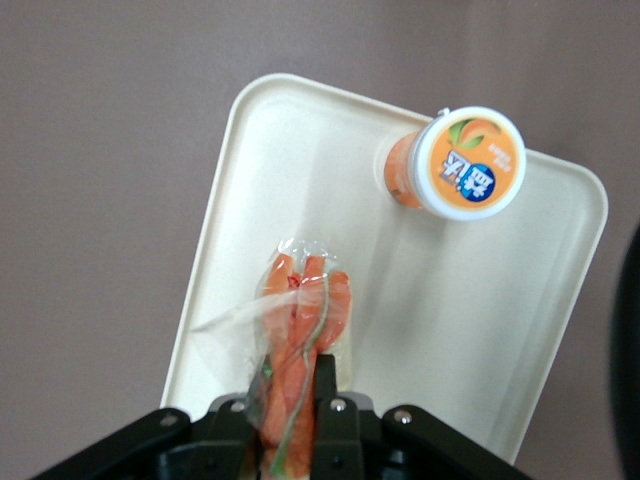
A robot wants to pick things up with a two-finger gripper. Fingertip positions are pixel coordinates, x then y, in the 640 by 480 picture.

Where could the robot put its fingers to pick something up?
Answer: [[443, 95], [452, 234]]

